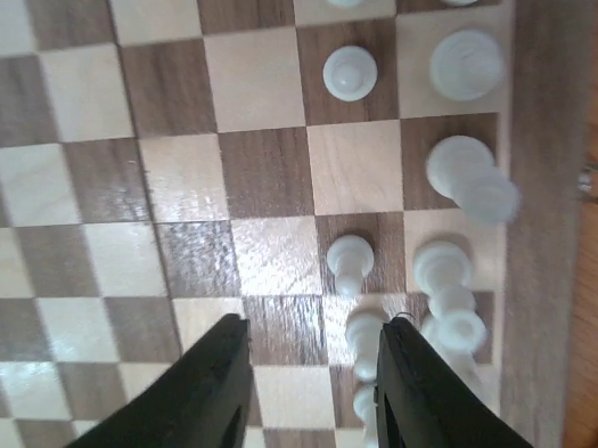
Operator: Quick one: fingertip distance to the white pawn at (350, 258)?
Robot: 2.2 inches
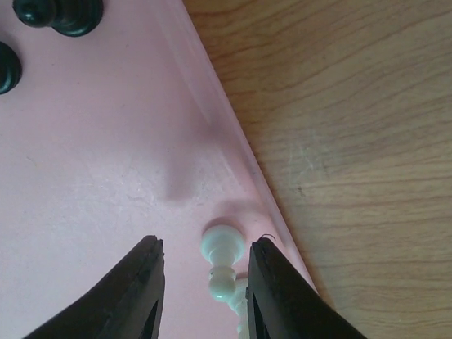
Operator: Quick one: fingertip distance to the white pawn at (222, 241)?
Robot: 0.5 inches
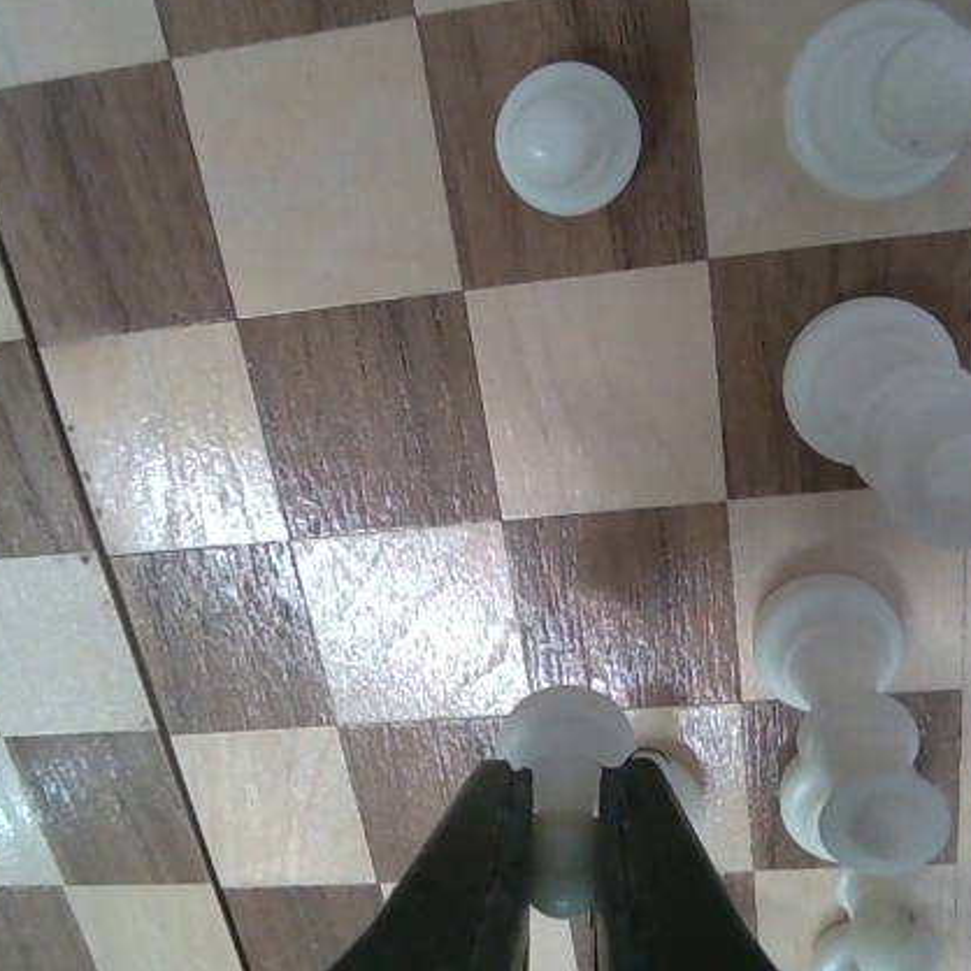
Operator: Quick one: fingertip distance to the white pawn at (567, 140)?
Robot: 2.8 inches
